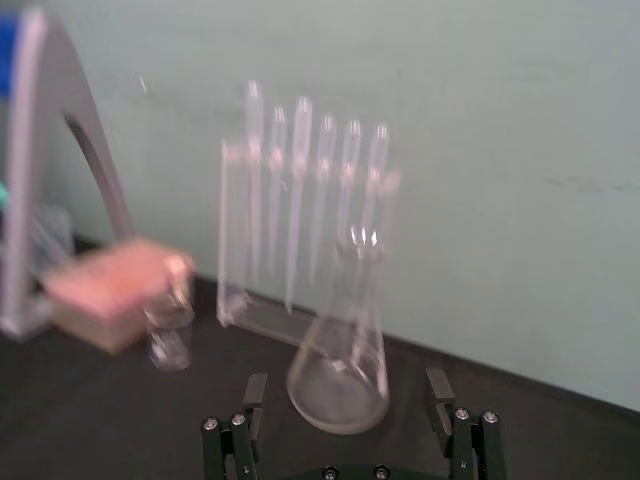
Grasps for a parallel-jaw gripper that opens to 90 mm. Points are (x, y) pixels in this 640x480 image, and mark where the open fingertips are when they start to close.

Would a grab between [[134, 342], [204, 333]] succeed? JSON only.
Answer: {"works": true}

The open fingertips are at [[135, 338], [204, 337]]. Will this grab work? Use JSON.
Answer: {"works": true}

